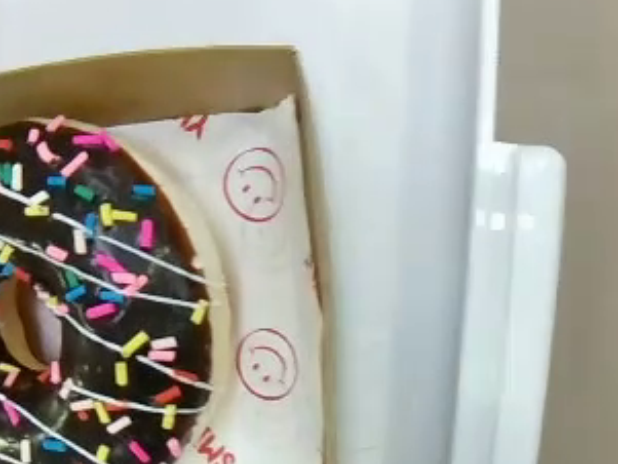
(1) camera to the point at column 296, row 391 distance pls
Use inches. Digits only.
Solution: 7.1
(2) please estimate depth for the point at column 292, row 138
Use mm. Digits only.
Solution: 176
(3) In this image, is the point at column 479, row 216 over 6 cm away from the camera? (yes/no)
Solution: Yes
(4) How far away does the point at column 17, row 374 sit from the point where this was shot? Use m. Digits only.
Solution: 0.162
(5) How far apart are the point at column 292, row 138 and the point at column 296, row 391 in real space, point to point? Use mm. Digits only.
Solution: 61
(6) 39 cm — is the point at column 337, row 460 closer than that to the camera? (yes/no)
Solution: Yes
